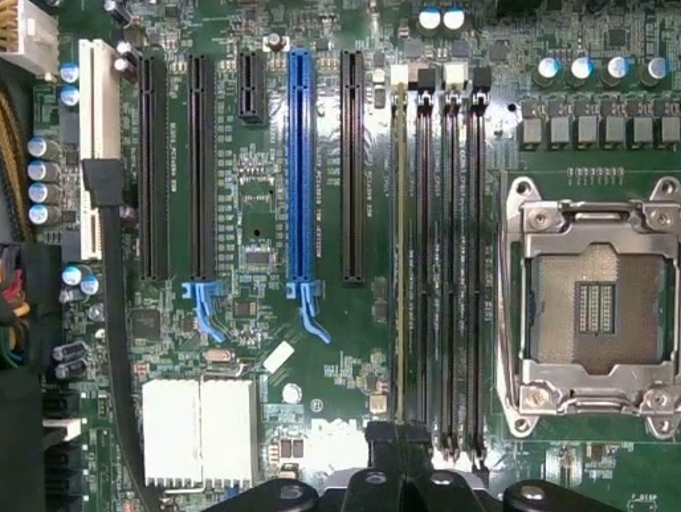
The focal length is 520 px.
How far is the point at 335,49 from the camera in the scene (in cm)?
21.3

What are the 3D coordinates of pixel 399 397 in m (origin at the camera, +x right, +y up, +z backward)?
(0.023, -0.056, -0.203)

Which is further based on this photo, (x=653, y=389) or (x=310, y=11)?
(x=310, y=11)

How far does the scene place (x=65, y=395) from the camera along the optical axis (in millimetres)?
218

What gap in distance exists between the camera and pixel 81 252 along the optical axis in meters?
0.218

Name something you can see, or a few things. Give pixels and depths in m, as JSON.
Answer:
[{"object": "ram", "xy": [400, 252], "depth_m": 0.204}, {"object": "CPU socket", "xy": [598, 305], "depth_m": 0.198}]

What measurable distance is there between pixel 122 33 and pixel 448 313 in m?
0.177

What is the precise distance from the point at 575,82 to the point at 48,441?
0.249 metres

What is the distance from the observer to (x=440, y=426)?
20.4 centimetres

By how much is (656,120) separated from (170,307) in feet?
0.681

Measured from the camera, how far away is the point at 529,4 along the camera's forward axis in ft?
0.653

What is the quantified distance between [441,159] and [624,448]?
0.136 meters

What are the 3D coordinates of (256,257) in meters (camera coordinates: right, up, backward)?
(-0.034, -0.001, -0.215)

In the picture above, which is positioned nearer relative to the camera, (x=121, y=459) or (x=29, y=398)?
(x=29, y=398)

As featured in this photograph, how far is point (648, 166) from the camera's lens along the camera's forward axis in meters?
0.199

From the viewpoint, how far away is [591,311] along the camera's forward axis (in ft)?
0.651

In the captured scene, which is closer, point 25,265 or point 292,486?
point 292,486

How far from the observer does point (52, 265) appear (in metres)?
0.216
